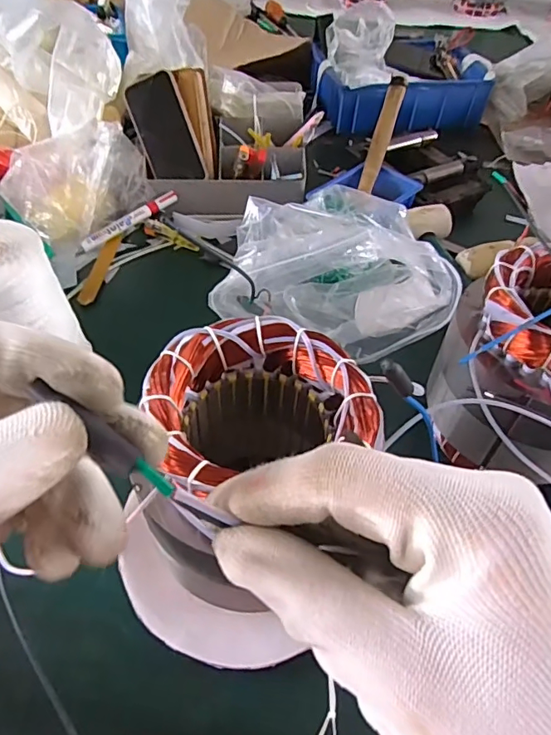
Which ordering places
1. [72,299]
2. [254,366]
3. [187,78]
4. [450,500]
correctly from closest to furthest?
[450,500]
[254,366]
[72,299]
[187,78]

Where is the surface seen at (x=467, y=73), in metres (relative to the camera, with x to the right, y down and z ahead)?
(0.365, -0.558, 0.961)

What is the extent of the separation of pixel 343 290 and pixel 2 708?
0.471 m

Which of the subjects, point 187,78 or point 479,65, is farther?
point 479,65

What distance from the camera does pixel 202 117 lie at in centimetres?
69.1

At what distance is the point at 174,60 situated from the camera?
696 mm

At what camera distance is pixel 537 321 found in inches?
13.93

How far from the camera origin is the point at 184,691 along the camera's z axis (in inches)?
13.76

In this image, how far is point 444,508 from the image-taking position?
12.8 cm

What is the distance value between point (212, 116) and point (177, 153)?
197 mm

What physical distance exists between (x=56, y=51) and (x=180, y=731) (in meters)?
0.761

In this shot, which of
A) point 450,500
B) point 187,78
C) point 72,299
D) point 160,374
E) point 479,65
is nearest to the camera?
point 450,500

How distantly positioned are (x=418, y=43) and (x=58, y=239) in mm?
831

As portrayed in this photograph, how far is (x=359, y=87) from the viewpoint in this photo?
0.851 m

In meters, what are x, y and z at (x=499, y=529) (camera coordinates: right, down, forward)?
(0.055, 0.040, 0.124)

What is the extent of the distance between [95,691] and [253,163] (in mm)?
611

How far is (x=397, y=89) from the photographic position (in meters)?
0.769

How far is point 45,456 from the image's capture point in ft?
0.426

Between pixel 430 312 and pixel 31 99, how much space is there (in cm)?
61.0

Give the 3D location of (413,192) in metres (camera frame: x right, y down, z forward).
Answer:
(0.195, -0.248, 0.714)

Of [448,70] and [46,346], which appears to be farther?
[448,70]

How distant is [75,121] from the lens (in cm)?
67.6

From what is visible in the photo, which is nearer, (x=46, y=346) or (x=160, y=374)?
(x=46, y=346)
